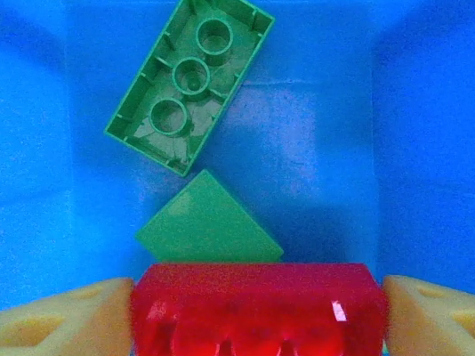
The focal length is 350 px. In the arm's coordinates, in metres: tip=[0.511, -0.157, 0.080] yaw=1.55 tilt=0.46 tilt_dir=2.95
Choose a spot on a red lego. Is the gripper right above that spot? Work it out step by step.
Red lego: pixel (210, 320)
Going straight down, the gripper lands at: (256, 296)
Error right in the image: about -0.012 m
Error up in the image: about -0.002 m
Image right, in the arm's axes = (cos(yaw), sin(yaw)) = (cos(1.55), sin(1.55)) = (0.021, 1.000)
Image up, in the arm's axes = (-sin(yaw), cos(yaw)) = (-1.000, 0.021)
Move = error right * image right + error up * image up = -0.012 * (0.021, 1.000) + (-0.002) * (-1.000, 0.021) = (0.002, -0.012) m
Target = tip + move = (0.511, -0.157) + (0.002, -0.012) = (0.513, -0.169) m
Distance to move = sqrt(0.002^2 + (-0.012)^2) = 0.012 m
Lined up (within 0.02 m)? 0.012 < 0.02, so yes
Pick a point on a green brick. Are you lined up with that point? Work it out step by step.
Green brick: pixel (187, 82)
Going straight down, the gripper lands at: (256, 296)
Error right in the image: about -0.023 m
Error up in the image: about 0.068 m
Image right, in the arm's axes = (cos(yaw), sin(yaw)) = (cos(1.55), sin(1.55)) = (0.021, 1.000)
Image up, in the arm's axes = (-sin(yaw), cos(yaw)) = (-1.000, 0.021)
Move = error right * image right + error up * image up = -0.023 * (0.021, 1.000) + 0.068 * (-1.000, 0.021) = (-0.068, -0.022) m
Target = tip + move = (0.511, -0.157) + (-0.068, -0.022) = (0.443, -0.179) m
Distance to move = sqrt((-0.068)^2 + (-0.022)^2) = 0.071 m
Lined up (within 0.02 m)? 0.071 >= 0.02, so no
